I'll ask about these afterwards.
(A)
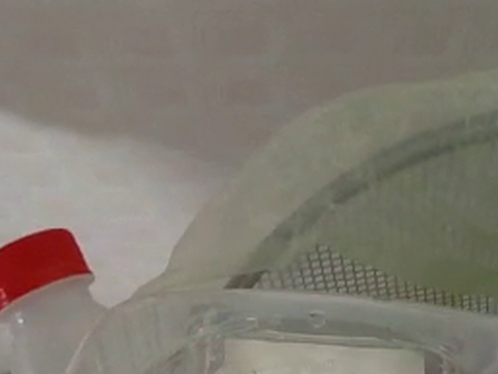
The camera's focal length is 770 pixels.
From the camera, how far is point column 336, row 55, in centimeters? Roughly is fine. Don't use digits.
forty centimetres
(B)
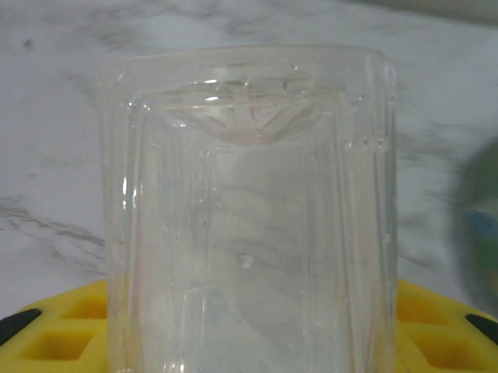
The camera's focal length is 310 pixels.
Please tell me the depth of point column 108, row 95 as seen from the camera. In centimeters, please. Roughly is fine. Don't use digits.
twenty-two centimetres
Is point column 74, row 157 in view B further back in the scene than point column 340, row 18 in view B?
no
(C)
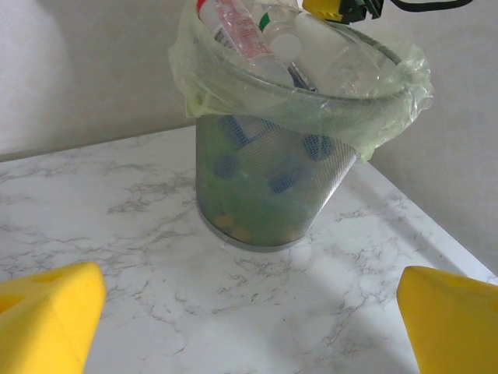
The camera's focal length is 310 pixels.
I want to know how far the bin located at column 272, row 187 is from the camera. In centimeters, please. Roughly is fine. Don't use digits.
thirty-eight centimetres
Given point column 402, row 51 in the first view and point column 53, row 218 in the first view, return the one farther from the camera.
point column 53, row 218 in the first view
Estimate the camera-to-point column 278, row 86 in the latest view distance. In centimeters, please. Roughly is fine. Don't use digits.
twenty-seven centimetres
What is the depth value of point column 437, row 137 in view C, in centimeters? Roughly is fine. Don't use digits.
sixty-two centimetres
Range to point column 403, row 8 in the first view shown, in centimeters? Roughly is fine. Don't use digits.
thirty-seven centimetres
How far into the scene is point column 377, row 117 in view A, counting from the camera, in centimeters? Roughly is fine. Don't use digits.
twenty-one centimetres
